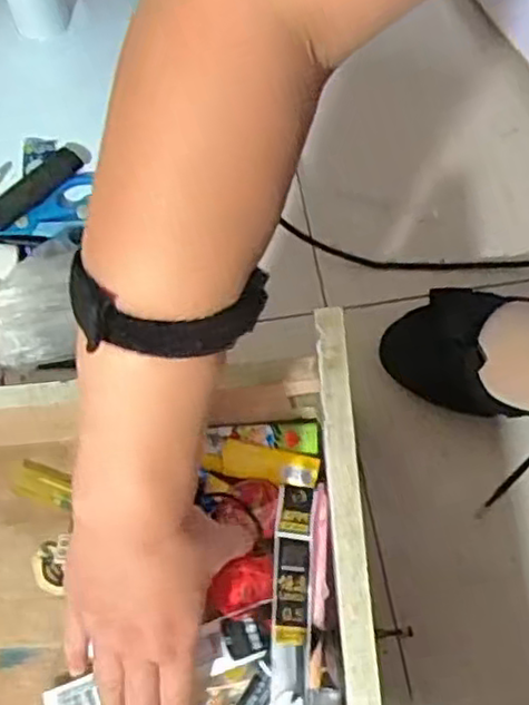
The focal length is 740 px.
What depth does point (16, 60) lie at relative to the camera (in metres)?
0.71

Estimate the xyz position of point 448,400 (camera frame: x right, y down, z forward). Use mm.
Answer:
(136, 36, 552)

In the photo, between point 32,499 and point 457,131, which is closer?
point 32,499

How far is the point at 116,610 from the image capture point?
1.208 feet

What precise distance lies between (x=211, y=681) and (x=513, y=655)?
211mm

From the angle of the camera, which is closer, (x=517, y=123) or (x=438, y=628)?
(x=438, y=628)

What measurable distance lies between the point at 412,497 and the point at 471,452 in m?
0.06

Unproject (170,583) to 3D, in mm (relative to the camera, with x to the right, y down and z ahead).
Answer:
(-46, 114, 355)

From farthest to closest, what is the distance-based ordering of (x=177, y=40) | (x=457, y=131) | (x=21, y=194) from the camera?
(x=457, y=131), (x=21, y=194), (x=177, y=40)

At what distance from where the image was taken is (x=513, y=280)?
0.59 meters

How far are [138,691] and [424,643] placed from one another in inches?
8.02

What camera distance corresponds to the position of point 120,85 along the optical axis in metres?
0.26

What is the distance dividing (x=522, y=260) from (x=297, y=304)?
0.596 feet

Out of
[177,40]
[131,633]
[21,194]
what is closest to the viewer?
[177,40]

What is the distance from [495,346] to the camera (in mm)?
497

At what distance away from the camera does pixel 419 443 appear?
1.826 feet

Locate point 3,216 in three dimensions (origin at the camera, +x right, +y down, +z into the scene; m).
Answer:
(-0.189, -0.098, 0.539)

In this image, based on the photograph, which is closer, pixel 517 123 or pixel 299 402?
pixel 299 402

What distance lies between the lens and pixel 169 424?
0.31m

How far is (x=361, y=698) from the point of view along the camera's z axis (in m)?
0.33

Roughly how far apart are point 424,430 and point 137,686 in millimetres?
286

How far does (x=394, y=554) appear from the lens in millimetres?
514

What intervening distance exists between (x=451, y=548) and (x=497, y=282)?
212mm
